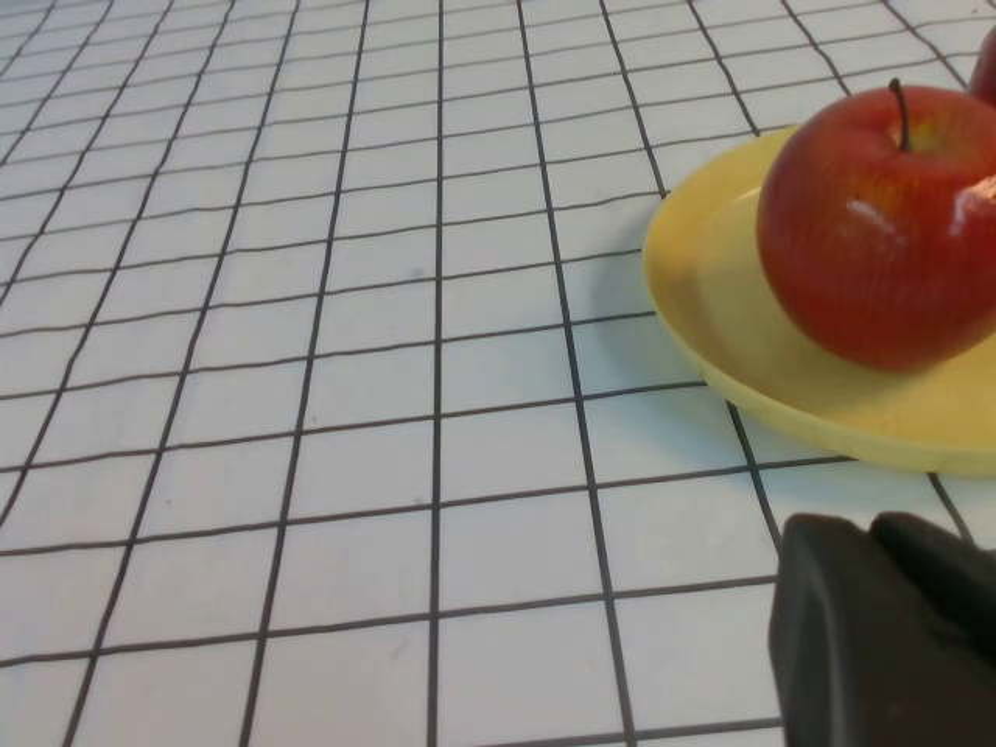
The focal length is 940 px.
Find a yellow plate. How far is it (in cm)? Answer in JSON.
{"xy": [928, 420], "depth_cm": 28.7}
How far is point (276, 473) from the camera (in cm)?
31.7
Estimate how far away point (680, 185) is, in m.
0.367
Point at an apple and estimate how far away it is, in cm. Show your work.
Position in the image: (876, 209)
Edges: (876, 91), (876, 366)
Apparent span = 366 - 91 = 275 px
Physical span ~ 8.0 cm
Distance = focal length * physical span / apparent span = 940 * 8.0 / 275 = 27.3 cm
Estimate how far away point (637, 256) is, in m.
0.374
